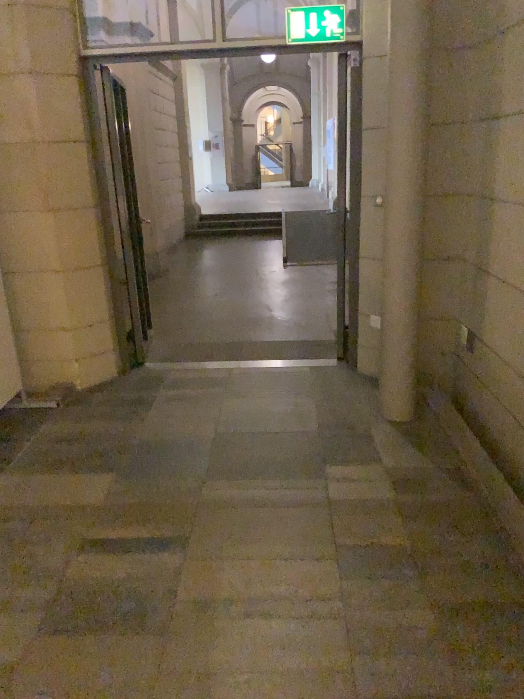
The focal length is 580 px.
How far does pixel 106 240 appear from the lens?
4.06 metres

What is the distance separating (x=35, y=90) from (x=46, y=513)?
8.27ft

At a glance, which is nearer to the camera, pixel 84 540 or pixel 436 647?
pixel 436 647

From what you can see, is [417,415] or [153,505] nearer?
[153,505]

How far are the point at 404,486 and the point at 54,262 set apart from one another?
260 centimetres

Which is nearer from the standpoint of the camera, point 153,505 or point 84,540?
point 84,540

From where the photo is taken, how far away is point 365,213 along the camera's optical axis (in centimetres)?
388

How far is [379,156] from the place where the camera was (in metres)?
3.58

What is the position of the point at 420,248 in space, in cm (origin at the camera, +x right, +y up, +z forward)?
(102, 60, 372)

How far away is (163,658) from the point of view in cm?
184

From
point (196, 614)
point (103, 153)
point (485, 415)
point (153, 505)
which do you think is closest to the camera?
point (196, 614)

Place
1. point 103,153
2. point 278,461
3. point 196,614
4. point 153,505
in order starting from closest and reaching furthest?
1. point 196,614
2. point 153,505
3. point 278,461
4. point 103,153

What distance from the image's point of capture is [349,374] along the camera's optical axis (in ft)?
13.5

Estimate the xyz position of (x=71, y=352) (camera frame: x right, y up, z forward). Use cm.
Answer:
(-131, -7, 400)

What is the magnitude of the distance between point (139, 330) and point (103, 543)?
2.56 meters

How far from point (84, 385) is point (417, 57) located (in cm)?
289

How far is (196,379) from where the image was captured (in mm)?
4141

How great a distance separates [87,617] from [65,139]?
2.85 meters

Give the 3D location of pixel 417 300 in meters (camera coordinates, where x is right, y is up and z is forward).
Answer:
(1.05, 0.28, 3.88)

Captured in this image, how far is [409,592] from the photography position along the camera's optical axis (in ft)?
6.80

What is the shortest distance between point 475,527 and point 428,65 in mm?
2588

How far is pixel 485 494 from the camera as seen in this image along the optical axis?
2.58 meters

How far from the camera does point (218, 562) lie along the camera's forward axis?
227cm
